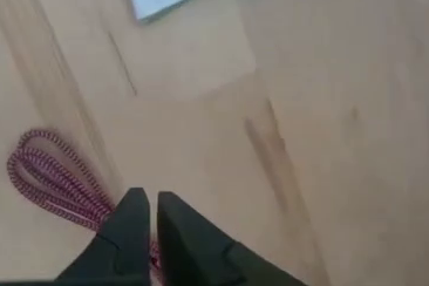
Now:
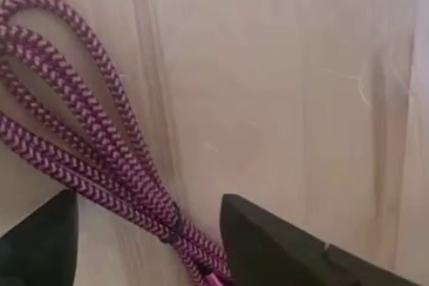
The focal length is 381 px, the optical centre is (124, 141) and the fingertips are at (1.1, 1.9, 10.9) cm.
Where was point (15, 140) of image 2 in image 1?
[34, 196]
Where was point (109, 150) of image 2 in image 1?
[83, 200]
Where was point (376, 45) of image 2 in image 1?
[244, 114]
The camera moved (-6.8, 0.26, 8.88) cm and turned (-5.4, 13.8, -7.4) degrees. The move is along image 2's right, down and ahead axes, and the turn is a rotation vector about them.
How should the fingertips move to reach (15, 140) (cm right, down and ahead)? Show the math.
Match in image 1: (34, 196)
Lens distortion: small
With the camera's turn undone = (34, 196) rotated by (5.4, -13.8, 7.4) degrees = (-74, 144)
Shift in x = -74 - 15 = -89 px
Pixels from centre = -74 - 124 = -198 px
Depth = (focal length * move right - pixels from centre * move ahead) / shift = (381 * (-6.8) - (-198) * 8.88) / (-89) = (-2590.8 - (-1758.24)) / (-89) = -832.56 / (-89) = 9.4 cm
Right of the camera = (x - centre x) * depth / focal length = (15 - 124) * 9.4 / 381 = -2.7 cm
Down from the camera = (y - centre y) * depth / focal length = (140 - 141) * 9.4 / 381 = 0.0 cm
From the fingertips = (right, down, depth) - fingertips = (-2.7, 0.0, 9.4) - (1.1, 1.9, 10.9) = (-3.8, -1.9, -1.5) cm
Between the fingers? no
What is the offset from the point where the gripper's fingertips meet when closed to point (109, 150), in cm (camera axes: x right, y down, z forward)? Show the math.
Match in image 1: (83, 200)
Lens distortion: small
With the camera's turn undone = (83, 200) rotated by (5.4, -13.8, 7.4) degrees = (-19, 154)
Shift in x = -19 - 109 = -128 px
Pixels from centre = -19 - 124 = -143 px
Depth = (focal length * move right - pixels from centre * move ahead) / shift = (381 * (-6.8) - (-143) * 8.88) / (-128) = (-2590.8 - (-1269.84)) / (-128) = -1320.96 / (-128) = 10.3 cm
Right of the camera = (x - centre x) * depth / focal length = (109 - 124) * 10.3 / 381 = -0.4 cm
Down from the camera = (y - centre y) * depth / focal length = (150 - 141) * 10.3 / 381 = 0.2 cm
From the fingertips = (right, down, depth) - fingertips = (-0.4, 0.2, 10.3) - (1.1, 1.9, 10.9) = (-1.5, -1.7, -0.6) cm
Between the fingers? maybe
